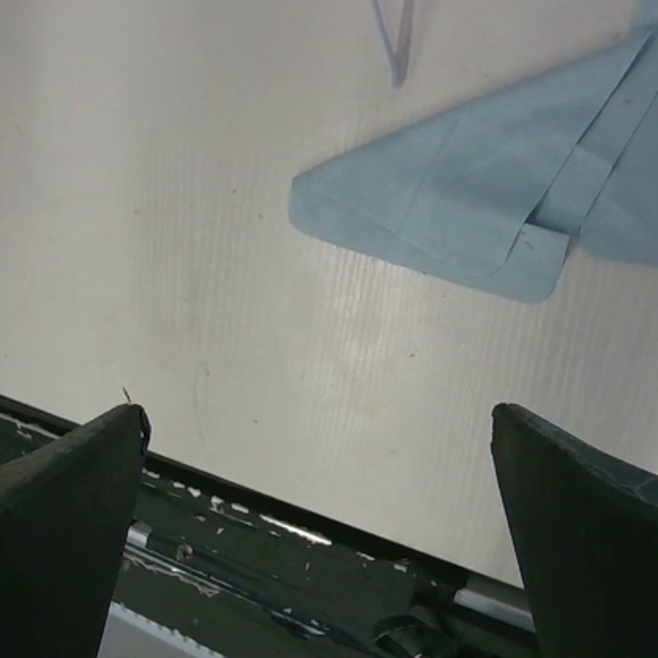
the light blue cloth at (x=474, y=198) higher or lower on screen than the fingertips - Higher.
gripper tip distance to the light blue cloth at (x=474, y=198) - 165 millimeters.
